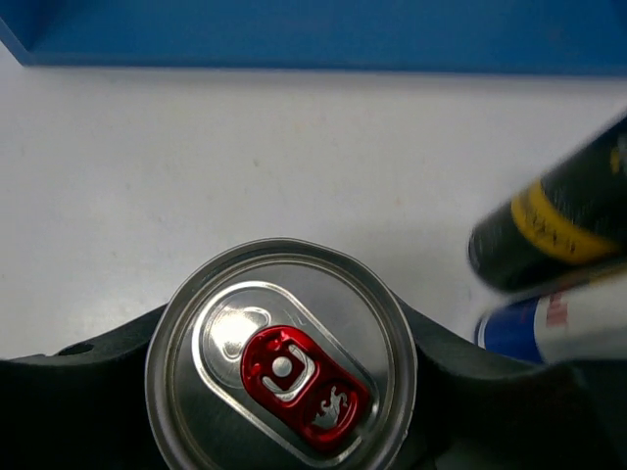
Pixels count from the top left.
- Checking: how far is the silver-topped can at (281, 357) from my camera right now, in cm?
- 7.0 cm
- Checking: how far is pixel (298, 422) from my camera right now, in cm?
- 6.8 cm
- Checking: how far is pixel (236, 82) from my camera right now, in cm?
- 29.6 cm
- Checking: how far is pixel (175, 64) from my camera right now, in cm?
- 29.1 cm
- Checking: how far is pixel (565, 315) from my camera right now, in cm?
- 16.0 cm
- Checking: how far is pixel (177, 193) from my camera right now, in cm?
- 25.9 cm
